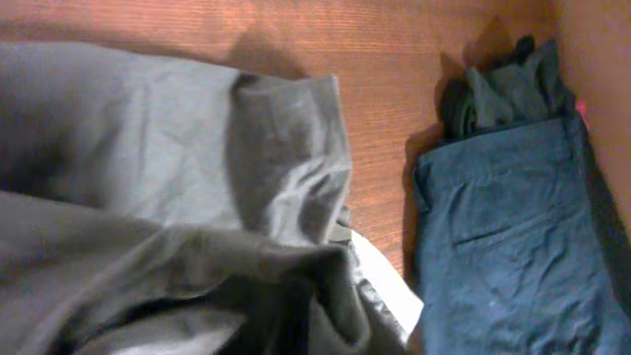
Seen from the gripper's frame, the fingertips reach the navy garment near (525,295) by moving 225 millimeters right, 184 millimeters down and 184 millimeters forward.
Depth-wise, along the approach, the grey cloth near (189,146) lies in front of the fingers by 139 millimeters.
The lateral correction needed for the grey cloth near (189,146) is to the left.
